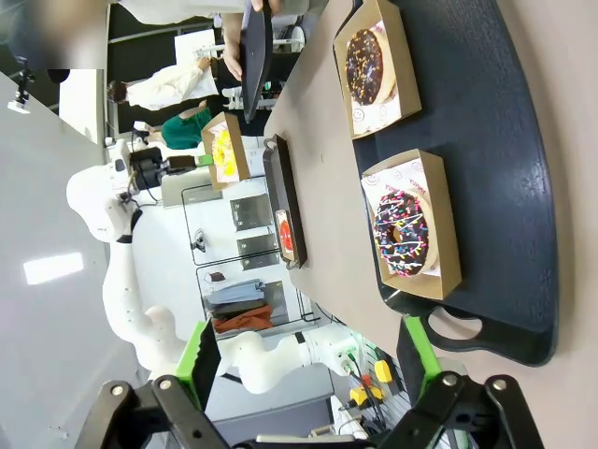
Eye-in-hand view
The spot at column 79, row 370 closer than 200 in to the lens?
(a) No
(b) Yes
(b)
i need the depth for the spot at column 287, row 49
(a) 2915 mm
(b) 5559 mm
(a)
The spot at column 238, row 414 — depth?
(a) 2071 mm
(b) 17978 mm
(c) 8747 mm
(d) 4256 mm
(d)
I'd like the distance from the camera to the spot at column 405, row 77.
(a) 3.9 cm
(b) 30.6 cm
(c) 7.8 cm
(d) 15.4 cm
(b)
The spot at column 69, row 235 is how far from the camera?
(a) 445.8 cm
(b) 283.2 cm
(b)
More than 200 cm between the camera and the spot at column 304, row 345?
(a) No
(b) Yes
(a)
